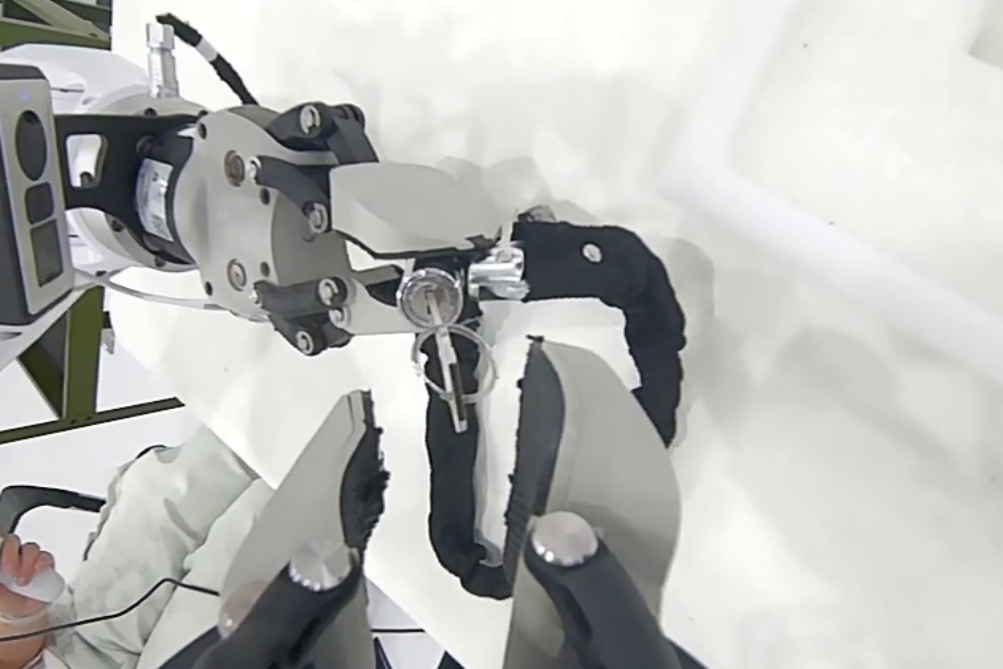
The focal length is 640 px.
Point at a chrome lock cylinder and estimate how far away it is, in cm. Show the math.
Location: (430, 296)
Edge pixels: (430, 268), (430, 333)
Span in pixels = 333 - 268 = 65 px
Real span ≈ 2.1 cm
Depth = focal length × real span / span in pixels = 640 × 2.1 / 65 = 20.7 cm
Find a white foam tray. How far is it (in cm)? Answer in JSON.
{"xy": [957, 254], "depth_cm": 17.4}
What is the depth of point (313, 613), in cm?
8.2
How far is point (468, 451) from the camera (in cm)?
35.2
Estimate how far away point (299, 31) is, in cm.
36.7
